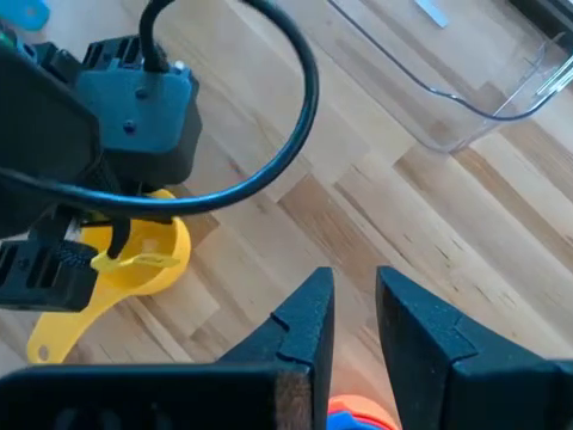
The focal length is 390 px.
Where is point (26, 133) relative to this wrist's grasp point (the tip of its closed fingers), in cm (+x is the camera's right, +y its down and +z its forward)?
(-9.5, -4.2, 1.0)

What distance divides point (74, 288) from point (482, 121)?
12.53 inches

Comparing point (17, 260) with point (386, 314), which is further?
point (17, 260)

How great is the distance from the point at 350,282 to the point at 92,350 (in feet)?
0.694

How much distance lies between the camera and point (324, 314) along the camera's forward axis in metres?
0.074

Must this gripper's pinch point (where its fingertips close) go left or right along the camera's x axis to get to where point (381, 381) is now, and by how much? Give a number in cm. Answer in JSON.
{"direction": "right", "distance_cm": 5.4}

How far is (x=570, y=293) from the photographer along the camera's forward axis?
291 millimetres

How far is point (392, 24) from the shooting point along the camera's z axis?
0.334 meters

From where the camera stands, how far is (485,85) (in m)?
0.319

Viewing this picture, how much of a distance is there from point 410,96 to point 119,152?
9.40 inches

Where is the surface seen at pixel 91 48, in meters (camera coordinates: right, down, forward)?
(-0.131, -0.113, 0.273)

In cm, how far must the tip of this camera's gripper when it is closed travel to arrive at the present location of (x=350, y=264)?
20.6

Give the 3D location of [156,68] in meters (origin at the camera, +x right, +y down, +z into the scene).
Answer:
(-0.066, -0.075, 0.204)

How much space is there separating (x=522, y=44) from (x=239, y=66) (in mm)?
249

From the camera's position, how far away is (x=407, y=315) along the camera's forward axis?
75mm

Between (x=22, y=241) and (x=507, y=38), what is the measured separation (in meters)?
0.389

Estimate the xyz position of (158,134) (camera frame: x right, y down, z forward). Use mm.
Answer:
(-61, -39, 192)

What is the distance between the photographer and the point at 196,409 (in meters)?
0.036

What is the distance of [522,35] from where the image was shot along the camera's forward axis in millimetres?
322

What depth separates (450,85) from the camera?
0.322 meters

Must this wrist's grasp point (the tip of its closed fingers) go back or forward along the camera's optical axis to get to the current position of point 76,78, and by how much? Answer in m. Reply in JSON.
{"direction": "forward", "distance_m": 0.095}

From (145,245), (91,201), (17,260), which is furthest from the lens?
(145,245)

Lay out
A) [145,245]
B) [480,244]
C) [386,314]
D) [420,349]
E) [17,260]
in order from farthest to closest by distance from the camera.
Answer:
1. [480,244]
2. [145,245]
3. [17,260]
4. [386,314]
5. [420,349]

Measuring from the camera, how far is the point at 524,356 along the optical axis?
0.057m

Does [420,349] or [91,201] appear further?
[91,201]

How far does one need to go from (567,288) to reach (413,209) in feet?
0.458

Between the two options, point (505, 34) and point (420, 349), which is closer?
point (420, 349)
